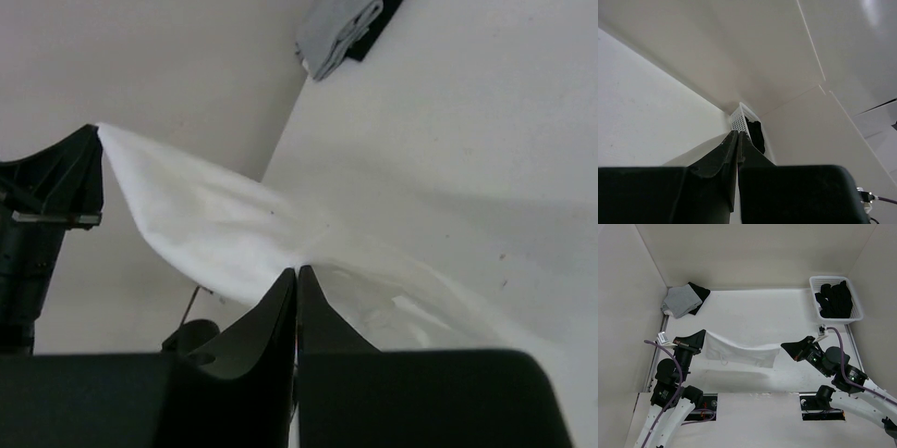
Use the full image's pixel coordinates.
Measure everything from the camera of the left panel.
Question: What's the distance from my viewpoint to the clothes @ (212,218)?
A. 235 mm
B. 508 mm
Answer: A. 235 mm

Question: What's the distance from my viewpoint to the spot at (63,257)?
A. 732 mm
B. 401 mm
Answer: A. 732 mm

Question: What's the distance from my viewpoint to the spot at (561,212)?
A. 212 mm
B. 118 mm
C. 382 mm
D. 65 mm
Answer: C. 382 mm

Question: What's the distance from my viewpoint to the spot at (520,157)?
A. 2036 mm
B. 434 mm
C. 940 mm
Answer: B. 434 mm

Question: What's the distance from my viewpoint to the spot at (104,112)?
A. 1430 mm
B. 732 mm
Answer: B. 732 mm

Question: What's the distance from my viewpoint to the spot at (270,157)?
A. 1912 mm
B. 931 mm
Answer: B. 931 mm

